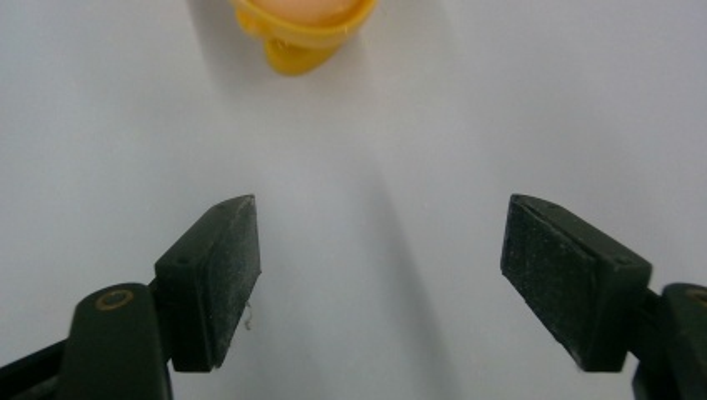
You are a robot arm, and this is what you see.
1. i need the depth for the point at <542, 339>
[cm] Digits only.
15.9
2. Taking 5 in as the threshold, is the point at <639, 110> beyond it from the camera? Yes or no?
yes
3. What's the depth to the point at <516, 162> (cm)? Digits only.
17.5
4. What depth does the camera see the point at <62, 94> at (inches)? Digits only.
6.9
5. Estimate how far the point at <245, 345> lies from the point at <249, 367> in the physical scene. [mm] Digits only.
9
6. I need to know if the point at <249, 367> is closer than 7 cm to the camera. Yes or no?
no
